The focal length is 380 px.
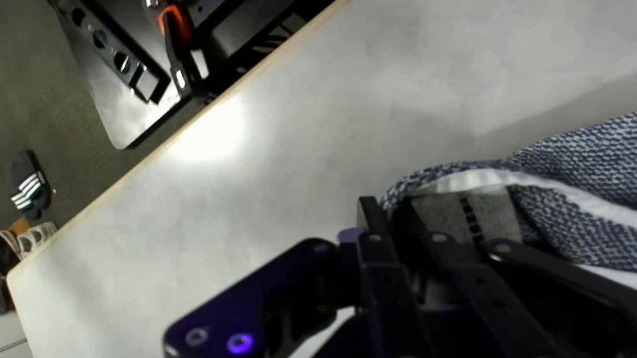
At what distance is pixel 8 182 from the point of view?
1902 millimetres

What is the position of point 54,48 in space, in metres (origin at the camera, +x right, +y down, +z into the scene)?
(-1.176, -0.583, 1.694)

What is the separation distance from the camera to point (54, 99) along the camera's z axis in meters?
1.715

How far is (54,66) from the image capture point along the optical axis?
5.583 feet

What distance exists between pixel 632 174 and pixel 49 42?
2120 mm

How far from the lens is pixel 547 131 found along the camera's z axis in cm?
26.7

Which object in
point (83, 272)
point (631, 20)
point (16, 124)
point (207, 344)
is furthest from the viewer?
point (16, 124)

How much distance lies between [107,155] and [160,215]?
54.61 inches

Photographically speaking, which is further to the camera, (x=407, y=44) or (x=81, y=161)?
(x=81, y=161)

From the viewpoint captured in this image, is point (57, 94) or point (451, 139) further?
point (57, 94)

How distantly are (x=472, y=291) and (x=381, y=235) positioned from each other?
0.134 feet

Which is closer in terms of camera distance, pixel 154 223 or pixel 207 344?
pixel 207 344

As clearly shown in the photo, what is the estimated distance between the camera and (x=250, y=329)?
0.286 feet

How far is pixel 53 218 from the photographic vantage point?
1.769m

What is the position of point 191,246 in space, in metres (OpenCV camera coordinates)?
(-0.137, 0.073, 0.410)

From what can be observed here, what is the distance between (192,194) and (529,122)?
31.9 centimetres

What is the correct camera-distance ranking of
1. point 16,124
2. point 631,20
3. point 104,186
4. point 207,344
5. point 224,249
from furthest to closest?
point 16,124, point 104,186, point 224,249, point 631,20, point 207,344

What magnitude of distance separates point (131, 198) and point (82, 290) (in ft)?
0.528

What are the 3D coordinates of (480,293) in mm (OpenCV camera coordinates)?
(39, 28, 92)

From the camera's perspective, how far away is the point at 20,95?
5.961 ft

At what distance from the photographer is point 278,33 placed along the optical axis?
392mm

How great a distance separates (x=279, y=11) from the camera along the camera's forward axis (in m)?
0.380
